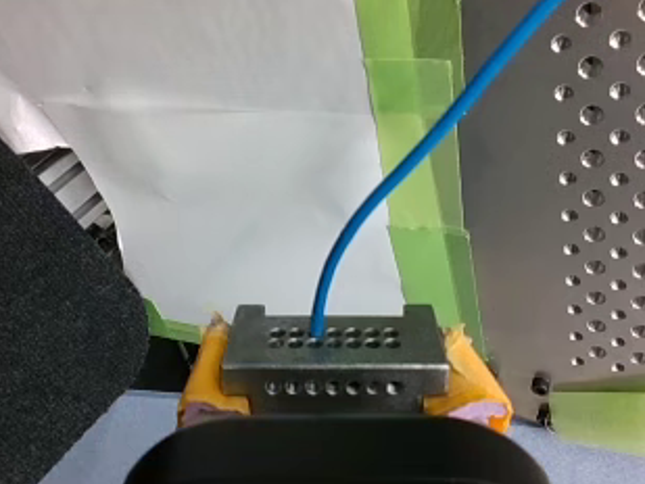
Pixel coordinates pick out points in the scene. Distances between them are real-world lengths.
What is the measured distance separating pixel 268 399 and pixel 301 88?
0.673 ft

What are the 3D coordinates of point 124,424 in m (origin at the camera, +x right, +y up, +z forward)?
(-0.164, -0.151, 0.516)

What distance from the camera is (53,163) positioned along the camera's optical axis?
48.2cm

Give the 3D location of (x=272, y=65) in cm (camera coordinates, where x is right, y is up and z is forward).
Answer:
(-2.4, 8.5, 30.6)

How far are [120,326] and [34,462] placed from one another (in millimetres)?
114

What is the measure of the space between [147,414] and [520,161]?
0.366 metres

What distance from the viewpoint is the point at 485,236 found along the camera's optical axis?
311mm

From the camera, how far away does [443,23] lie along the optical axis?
0.819 feet

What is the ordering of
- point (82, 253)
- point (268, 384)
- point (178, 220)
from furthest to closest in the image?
point (82, 253), point (178, 220), point (268, 384)

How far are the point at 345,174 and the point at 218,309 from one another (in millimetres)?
197

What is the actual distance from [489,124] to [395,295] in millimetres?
132

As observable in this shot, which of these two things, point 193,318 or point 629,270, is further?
point 193,318

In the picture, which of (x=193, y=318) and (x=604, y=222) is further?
(x=193, y=318)

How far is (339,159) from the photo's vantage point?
1.055 feet

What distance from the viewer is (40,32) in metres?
0.388

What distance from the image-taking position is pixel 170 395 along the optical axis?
0.493 m

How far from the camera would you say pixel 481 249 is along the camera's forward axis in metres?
0.318

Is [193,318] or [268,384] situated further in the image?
[193,318]

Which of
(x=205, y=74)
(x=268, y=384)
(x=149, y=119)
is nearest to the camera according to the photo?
(x=268, y=384)

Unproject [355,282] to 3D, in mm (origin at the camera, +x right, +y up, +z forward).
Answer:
(20, -25, 377)

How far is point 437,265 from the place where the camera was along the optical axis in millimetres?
338

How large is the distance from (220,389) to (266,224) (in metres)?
0.261

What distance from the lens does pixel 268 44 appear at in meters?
0.299
